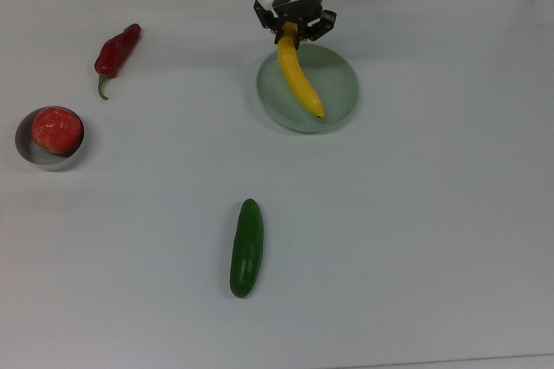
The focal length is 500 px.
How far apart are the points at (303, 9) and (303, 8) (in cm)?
0.4
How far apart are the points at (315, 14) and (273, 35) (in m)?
0.11
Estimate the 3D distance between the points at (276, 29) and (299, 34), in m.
0.04
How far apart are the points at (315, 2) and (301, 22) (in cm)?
6.6
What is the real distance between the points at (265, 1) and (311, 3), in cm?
9.1
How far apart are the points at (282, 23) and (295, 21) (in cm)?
2.2
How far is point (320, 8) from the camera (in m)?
0.82
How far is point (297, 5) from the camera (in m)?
0.76
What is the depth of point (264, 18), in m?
0.85
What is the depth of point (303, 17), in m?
0.81
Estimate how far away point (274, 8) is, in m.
0.82
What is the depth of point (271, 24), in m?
0.87
